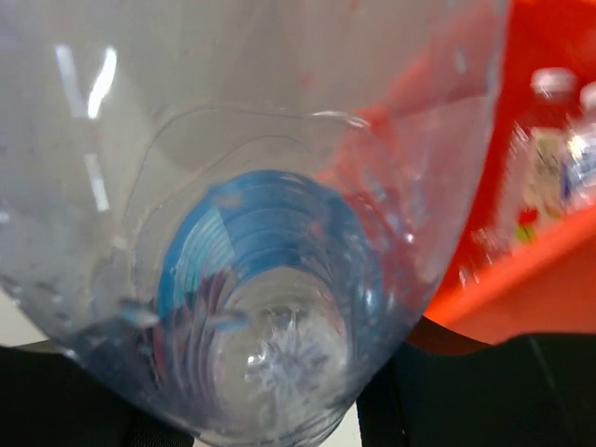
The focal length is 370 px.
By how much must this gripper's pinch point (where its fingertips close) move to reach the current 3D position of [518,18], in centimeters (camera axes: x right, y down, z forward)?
(23.8, -23.9, 23.0)

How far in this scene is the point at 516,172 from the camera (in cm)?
42.0

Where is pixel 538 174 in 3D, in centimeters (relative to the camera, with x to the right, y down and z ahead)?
(26.5, -6.0, 39.8)

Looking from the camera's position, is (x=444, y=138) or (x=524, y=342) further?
(x=444, y=138)

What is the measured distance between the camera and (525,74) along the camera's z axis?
418 millimetres

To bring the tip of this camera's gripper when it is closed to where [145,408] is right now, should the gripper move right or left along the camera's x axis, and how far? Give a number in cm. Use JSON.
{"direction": "left", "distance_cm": 2.6}

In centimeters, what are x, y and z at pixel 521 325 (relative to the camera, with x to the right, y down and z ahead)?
(18.7, 8.1, 30.2)

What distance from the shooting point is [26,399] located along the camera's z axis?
48 millimetres

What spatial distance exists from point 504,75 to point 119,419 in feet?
1.655

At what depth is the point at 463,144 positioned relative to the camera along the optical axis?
0.480m

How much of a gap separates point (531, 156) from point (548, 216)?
6.9 centimetres

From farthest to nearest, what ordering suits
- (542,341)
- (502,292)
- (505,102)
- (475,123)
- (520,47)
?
(475,123) → (505,102) → (520,47) → (502,292) → (542,341)

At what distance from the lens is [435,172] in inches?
18.63

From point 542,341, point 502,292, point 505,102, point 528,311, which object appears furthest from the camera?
point 505,102

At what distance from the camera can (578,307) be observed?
0.963ft

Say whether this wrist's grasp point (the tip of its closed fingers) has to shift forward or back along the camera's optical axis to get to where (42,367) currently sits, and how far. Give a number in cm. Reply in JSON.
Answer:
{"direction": "back", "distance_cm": 10.3}

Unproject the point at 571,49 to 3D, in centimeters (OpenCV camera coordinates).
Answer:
(27.8, -18.2, 36.7)

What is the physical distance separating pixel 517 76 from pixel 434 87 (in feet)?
0.301

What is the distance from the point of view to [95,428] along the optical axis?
6.2 cm

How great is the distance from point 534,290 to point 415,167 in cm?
23.4

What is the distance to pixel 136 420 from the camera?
7.2 cm

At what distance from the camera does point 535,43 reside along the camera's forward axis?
15.23 inches

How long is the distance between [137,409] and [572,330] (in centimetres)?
37.6

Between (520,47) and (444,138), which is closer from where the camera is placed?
(520,47)

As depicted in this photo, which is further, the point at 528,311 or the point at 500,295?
the point at 528,311

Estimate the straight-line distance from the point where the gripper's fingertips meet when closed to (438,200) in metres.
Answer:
0.387

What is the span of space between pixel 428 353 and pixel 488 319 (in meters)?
0.270
